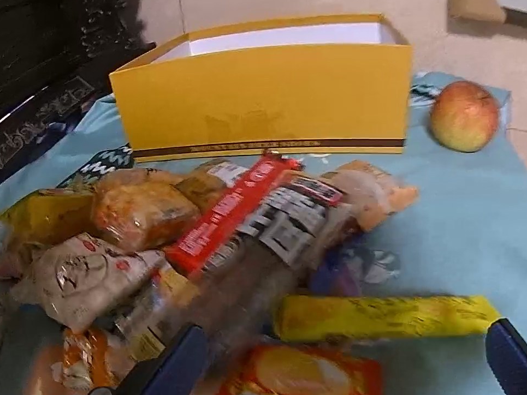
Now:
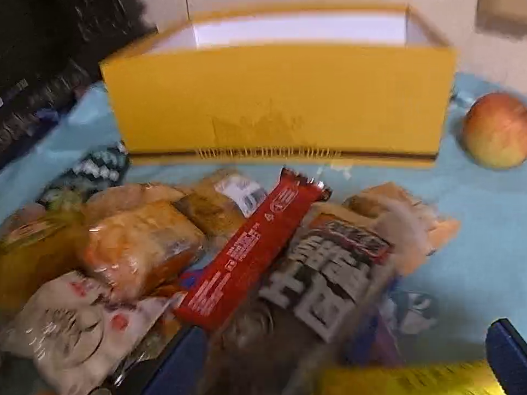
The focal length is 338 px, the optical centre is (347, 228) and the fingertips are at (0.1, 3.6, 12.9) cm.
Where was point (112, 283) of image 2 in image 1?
[118, 237]
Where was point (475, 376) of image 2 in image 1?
[425, 306]
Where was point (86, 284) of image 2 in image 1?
[96, 242]
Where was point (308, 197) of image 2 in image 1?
[282, 168]
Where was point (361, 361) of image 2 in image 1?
[321, 292]
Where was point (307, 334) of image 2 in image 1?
[270, 258]
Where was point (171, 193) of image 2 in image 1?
[170, 178]
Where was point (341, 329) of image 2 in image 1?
[299, 254]
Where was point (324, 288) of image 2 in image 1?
[285, 222]
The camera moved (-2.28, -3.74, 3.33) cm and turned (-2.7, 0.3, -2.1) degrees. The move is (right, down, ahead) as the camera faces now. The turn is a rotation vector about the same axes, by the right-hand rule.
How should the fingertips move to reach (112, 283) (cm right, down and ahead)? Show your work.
In image 1: (118, 237)
Lens distortion: too large to triangulate
Depth ≈ 15.2 cm
Right of the camera ≈ -13.1 cm
Down from the camera ≈ 3.1 cm
From the fingertips = (right, down, depth) - fingertips = (-13.1, 3.1, 15.2) - (0.1, 3.6, 12.9) = (-13.2, -0.5, 2.3) cm
Would closing now pinch that exact spot? no
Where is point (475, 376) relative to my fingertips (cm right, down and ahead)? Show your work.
In image 1: (425, 306)
Lens distortion: too large to triangulate
Depth ≈ 14.6 cm
Right of the camera ≈ 6.3 cm
Down from the camera ≈ 7.3 cm
From the fingertips = (right, down, depth) - fingertips = (6.3, 7.3, 14.6) - (0.1, 3.6, 12.9) = (6.2, 3.7, 1.7) cm
Would closing now pinch that exact spot? no
